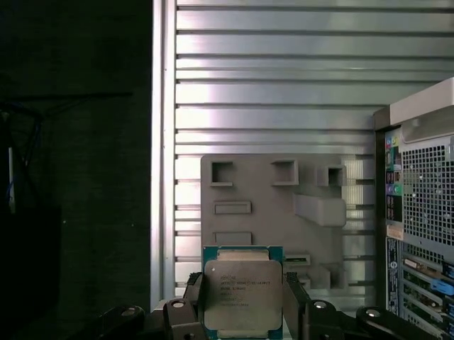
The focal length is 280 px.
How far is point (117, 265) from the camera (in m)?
1.260
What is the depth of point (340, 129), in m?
0.443
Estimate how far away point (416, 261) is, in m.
0.374
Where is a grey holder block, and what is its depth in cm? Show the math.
Pixel: (325, 212)
Edge pixels: (318, 223), (320, 197)
Apparent span = sqrt((320 - 318)^2 + (223 - 197)^2) = 26 px
Real span: about 2.8 cm
Distance = focal length * real span / apparent span = 280 * 2.8 / 26 = 30.2 cm
